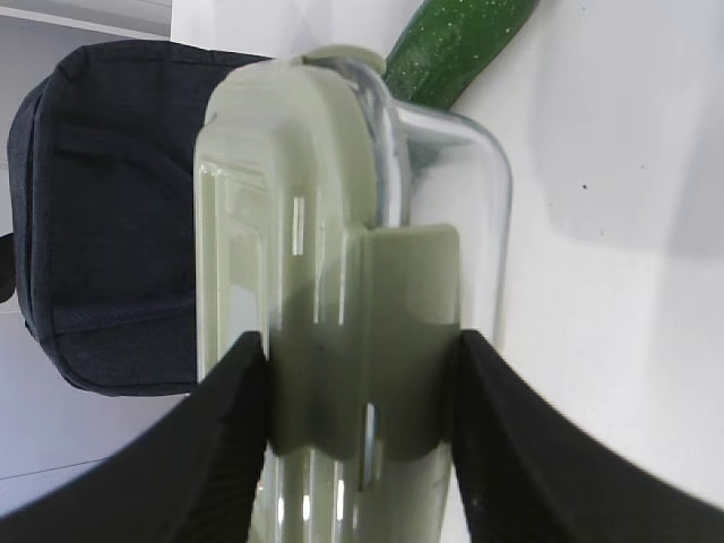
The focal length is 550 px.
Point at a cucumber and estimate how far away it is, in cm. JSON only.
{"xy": [450, 39], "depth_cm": 25.9}
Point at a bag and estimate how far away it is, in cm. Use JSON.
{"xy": [102, 140], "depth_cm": 34.8}
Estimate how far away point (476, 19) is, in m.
0.253
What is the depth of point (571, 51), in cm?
23.9
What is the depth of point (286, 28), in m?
0.479
